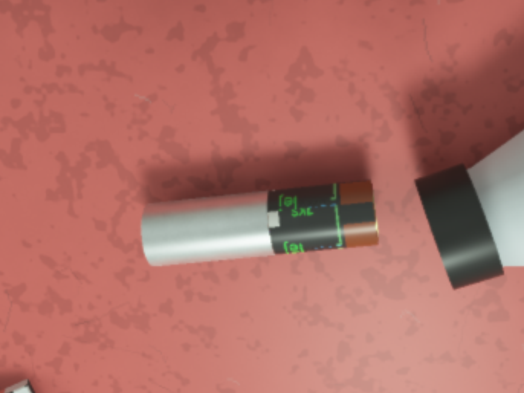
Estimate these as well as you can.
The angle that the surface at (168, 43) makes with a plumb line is 90 degrees.
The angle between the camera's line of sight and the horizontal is 69 degrees.
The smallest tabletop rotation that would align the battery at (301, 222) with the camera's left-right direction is 9 degrees.
